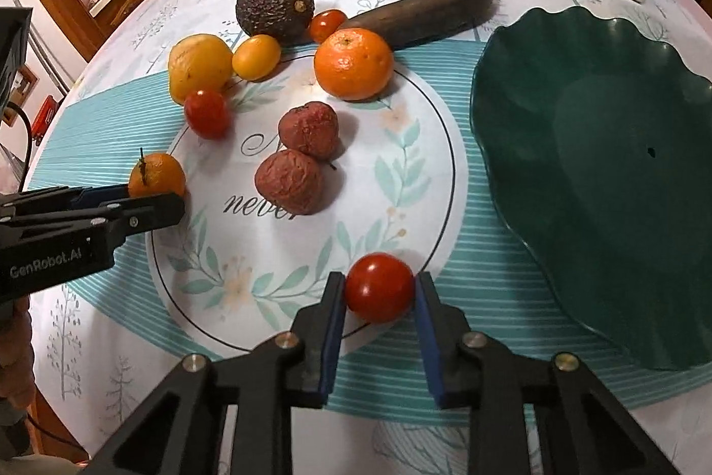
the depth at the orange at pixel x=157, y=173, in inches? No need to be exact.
6in
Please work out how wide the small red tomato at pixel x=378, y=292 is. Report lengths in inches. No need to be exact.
1in
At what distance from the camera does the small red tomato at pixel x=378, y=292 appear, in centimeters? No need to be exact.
11cm
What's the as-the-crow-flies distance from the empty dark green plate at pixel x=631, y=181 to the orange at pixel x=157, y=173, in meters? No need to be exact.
0.26m
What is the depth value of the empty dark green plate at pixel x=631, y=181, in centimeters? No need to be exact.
13cm
